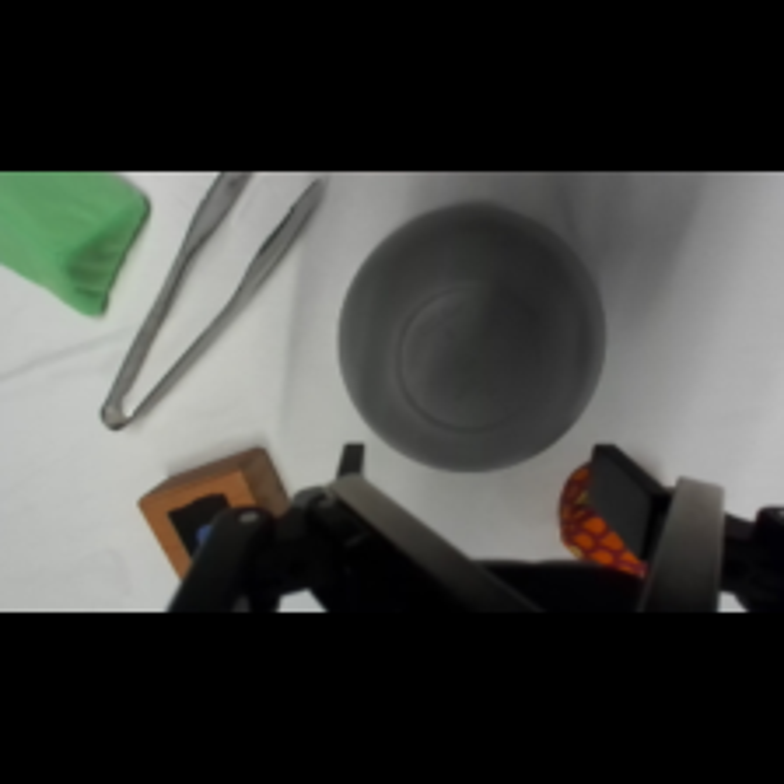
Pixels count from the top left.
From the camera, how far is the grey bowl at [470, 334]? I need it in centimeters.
It's 22.7 cm away.
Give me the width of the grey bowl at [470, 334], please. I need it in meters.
Something like 0.148 m.
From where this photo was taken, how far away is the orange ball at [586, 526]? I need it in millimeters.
That's 265 mm.
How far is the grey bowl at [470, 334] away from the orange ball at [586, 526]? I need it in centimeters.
14.5 cm
